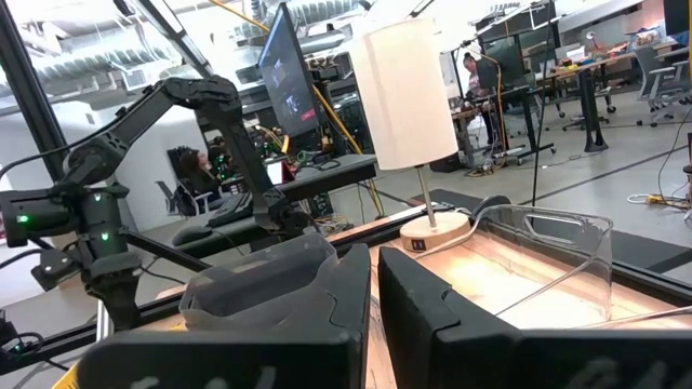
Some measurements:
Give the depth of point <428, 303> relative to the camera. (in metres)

0.070 m

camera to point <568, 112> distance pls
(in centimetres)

482.3 cm

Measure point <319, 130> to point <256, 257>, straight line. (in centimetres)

75.9 cm

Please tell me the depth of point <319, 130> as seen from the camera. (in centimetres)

123.9 cm

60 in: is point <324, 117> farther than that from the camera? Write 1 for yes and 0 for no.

0

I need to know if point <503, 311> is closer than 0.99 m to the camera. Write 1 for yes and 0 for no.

1

